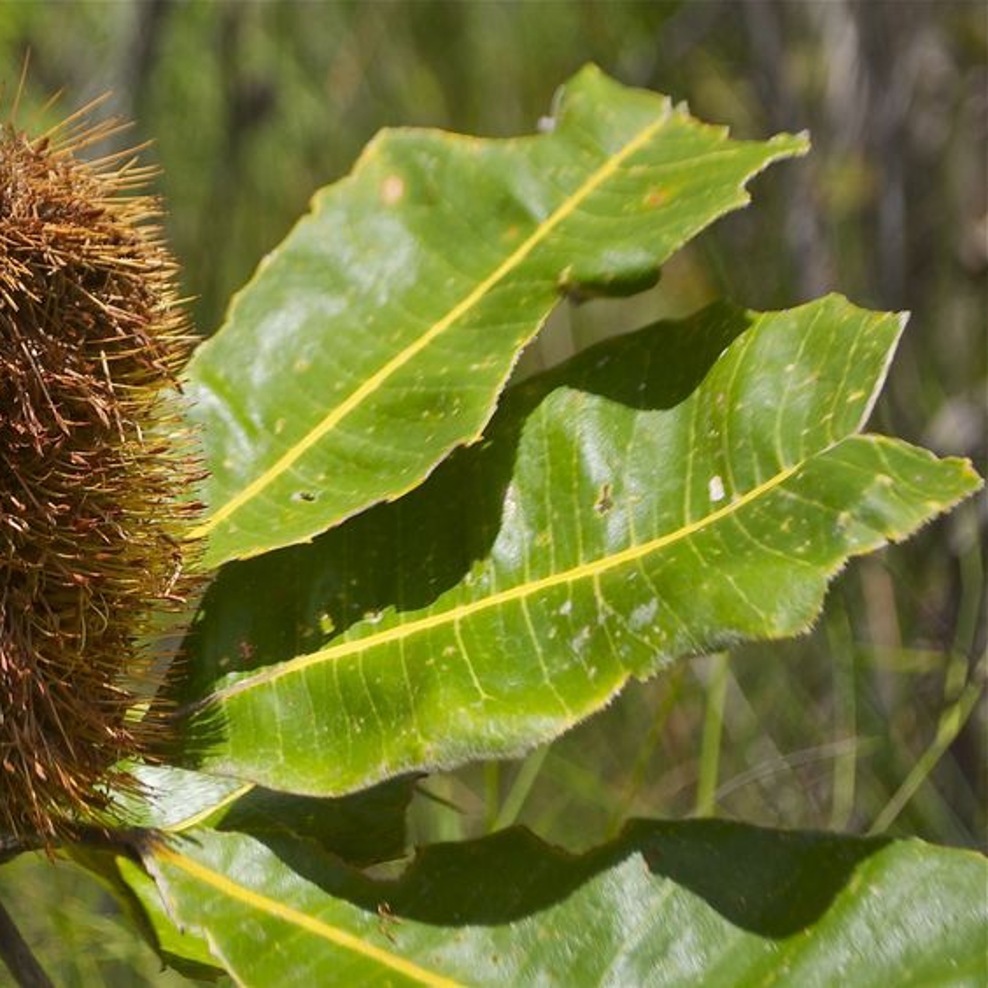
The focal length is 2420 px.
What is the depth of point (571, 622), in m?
0.419
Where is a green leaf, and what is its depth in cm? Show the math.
Pixel: (568, 550)
Edges: (190, 740), (890, 354)
Span in pixels = √((890 - 190)² + (740 - 354)²) = 799 px
True span ≈ 14.2 cm
Distance = focal length × true span / span in pixels = 2420 × 14.2 / 799 = 43.0 cm
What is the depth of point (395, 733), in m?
0.420
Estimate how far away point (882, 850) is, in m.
0.405
